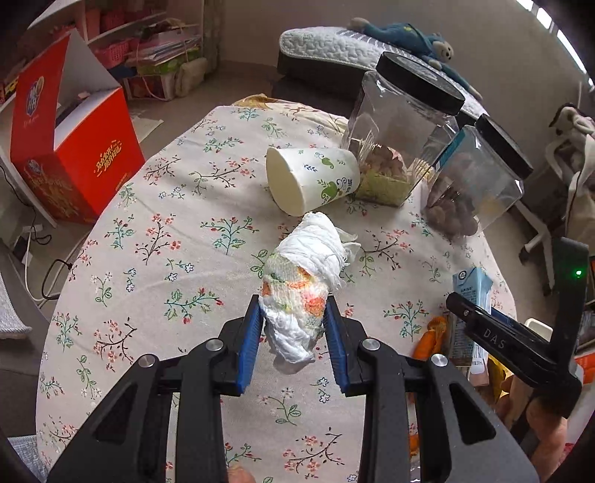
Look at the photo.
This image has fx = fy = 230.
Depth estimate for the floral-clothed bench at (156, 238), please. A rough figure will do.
8in.
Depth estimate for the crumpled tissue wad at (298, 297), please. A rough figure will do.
4in.
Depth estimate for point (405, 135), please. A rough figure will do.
7in.
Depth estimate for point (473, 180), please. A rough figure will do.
7in.
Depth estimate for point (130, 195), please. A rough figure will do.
9in.
